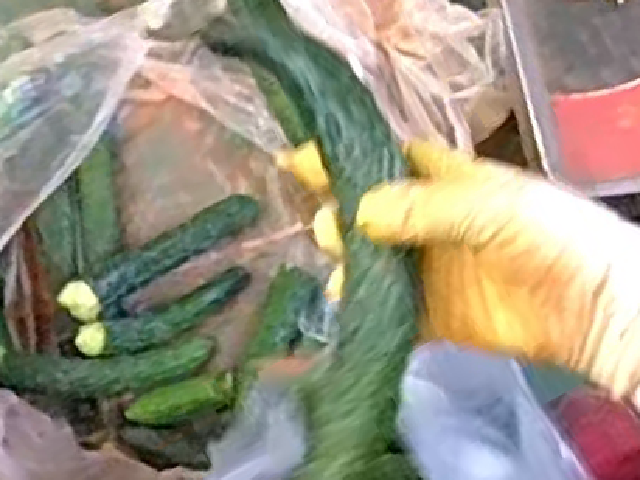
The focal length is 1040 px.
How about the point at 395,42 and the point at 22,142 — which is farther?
the point at 395,42

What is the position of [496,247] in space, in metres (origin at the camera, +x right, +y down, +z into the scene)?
(0.069, 0.003, 0.410)

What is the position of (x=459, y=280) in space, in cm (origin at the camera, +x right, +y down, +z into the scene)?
(6.0, 1.8, 45.0)

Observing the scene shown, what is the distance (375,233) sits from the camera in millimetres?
423

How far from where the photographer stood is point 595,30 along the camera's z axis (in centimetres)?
82.3

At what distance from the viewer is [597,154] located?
800 millimetres

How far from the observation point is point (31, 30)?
863 mm

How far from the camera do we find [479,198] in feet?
1.382

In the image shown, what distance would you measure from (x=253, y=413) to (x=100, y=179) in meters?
0.312

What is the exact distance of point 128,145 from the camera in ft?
2.849

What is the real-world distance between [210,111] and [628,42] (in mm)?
336

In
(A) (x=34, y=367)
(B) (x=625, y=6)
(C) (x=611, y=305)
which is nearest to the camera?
(C) (x=611, y=305)

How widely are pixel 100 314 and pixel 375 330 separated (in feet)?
1.287

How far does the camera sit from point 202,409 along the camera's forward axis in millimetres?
781

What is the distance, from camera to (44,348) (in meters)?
0.796

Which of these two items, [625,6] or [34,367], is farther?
[625,6]

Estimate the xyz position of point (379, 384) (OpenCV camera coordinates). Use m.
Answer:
(0.025, 0.060, 0.426)

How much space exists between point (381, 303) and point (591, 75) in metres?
0.453

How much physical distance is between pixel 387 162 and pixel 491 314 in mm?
79

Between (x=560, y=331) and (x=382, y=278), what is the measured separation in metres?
0.074

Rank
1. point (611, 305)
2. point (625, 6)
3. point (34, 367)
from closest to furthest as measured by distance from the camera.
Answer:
point (611, 305) → point (34, 367) → point (625, 6)

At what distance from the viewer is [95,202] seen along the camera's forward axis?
2.735ft
